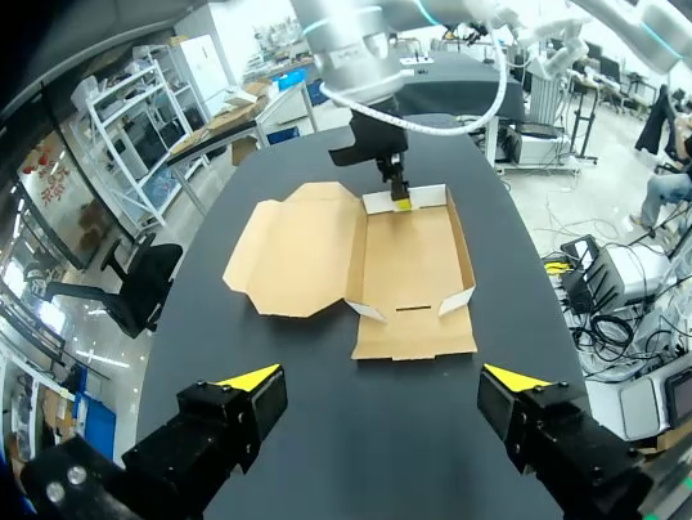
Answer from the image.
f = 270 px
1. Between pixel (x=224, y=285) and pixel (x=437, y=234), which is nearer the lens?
pixel (x=437, y=234)
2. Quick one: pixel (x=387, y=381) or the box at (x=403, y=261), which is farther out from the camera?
the box at (x=403, y=261)
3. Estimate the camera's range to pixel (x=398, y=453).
0.229 m
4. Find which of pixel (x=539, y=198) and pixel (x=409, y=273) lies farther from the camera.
pixel (x=539, y=198)
